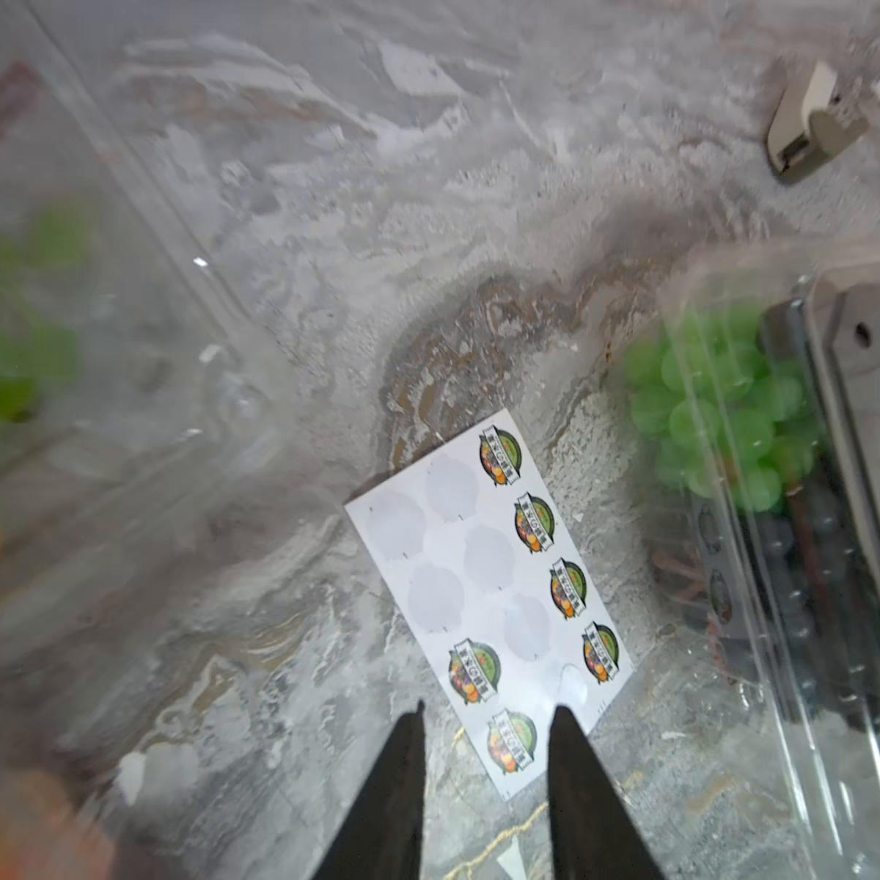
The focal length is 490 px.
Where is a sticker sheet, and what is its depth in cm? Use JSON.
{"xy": [461, 526], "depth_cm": 18.5}
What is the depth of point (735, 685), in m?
0.23
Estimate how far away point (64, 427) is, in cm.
14.2
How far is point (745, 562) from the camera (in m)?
0.17
